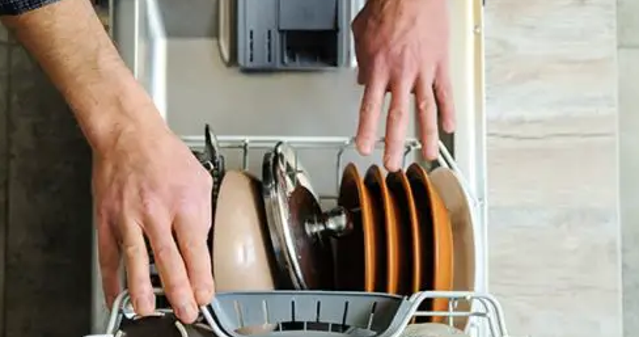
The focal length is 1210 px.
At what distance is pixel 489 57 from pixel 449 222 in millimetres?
439

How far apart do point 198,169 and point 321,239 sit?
0.22 metres

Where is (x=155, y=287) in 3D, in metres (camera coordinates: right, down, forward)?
(-0.14, 0.10, 1.07)

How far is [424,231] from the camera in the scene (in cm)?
113

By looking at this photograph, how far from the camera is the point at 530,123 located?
1.53 meters

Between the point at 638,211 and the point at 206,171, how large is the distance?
0.86m

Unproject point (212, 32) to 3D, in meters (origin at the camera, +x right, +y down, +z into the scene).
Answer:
(-0.13, -0.16, 1.45)

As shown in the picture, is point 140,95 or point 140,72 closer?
point 140,95

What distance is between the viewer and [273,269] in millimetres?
1103

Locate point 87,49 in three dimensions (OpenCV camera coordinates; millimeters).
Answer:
(-203, -104, 1050)

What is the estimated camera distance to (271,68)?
145cm

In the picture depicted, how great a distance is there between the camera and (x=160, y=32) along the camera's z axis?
1458 mm

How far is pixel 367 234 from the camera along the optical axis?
113 cm

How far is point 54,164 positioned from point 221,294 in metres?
0.73

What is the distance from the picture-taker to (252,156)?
142 cm

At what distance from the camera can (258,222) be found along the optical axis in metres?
1.10

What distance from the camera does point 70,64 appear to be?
105cm

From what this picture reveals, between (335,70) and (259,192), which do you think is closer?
(259,192)

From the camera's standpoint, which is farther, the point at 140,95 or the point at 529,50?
the point at 529,50

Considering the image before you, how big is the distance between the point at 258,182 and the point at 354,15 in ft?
1.25

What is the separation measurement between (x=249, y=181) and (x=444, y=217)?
0.18 m
